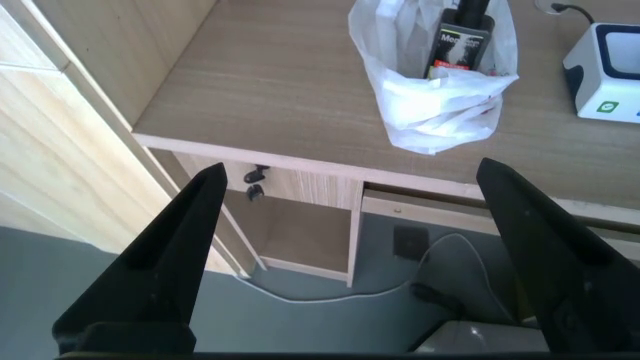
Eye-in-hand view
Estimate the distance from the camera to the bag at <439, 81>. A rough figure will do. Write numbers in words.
Thirty-three centimetres
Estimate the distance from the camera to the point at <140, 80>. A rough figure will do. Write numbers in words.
Forty-three centimetres
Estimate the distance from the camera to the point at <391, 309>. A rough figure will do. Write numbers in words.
Ninety-three centimetres
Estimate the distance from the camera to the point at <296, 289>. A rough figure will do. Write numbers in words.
Ninety-seven centimetres
